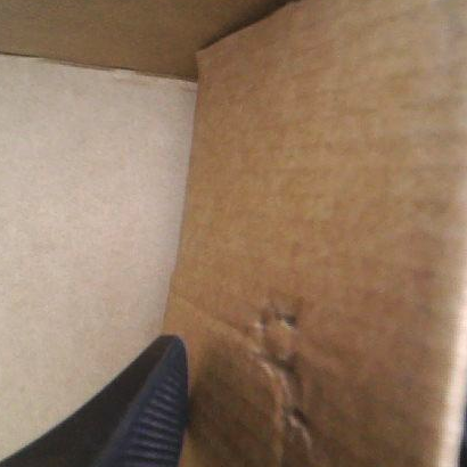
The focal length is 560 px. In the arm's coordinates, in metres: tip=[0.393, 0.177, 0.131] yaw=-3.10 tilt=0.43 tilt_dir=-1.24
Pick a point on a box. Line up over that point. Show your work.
Box: at (346, 140)
Where the gripper would land: (289, 378)
Error right in the image ≈ 0.012 m
Error up in the image ≈ 0.044 m
Image right, in the arm's axes = (cos(yaw), sin(yaw)) = (cos(-3.10), sin(-3.10)) = (-0.999, -0.042)
Image up, in the arm's axes = (-sin(yaw), cos(yaw)) = (0.042, -0.999)
Move = error right × image right + error up × image up = 0.012 × (-0.999, -0.042) + 0.044 × (0.042, -0.999) = (-0.010, -0.044) m
New position = tip + move = (0.393, 0.177) + (-0.010, -0.044) = (0.383, 0.133) m
Distance to move = √((-0.010)² + (-0.044)²) = 0.045 m
Lined up before the move (within 0.02 m)? 0.045 ≥ 0.02, so no
